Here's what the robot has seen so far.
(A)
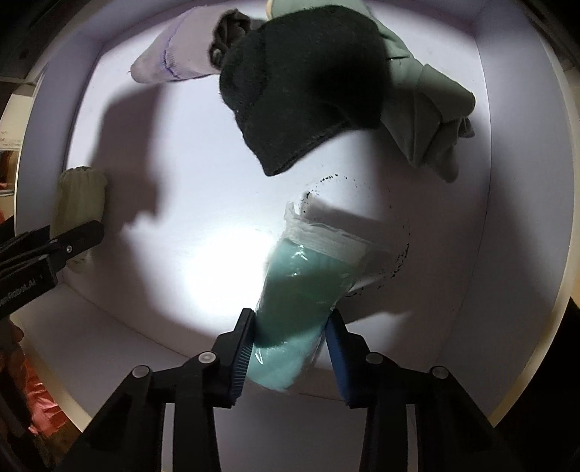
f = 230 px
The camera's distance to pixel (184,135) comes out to 4.9 in.
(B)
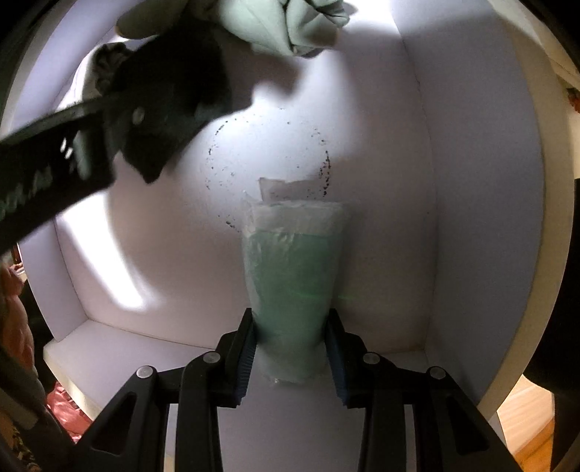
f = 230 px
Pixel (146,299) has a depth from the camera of 5.7 in.
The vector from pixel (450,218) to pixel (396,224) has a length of 1.2 in.
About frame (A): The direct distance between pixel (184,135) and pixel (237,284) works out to 4.1 in.
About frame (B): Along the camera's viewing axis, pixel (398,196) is 4.1 in out.
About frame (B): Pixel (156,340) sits 6.0 in from the camera.
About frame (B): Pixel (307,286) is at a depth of 3.8 in.
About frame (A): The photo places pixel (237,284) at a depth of 5.3 in.
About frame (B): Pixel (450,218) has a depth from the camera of 3.6 in.
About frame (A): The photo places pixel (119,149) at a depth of 5.3 in.
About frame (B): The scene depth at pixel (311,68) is 3.7 in.
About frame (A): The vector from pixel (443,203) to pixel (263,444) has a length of 7.1 in.
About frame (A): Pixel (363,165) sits 4.5 in from the camera.
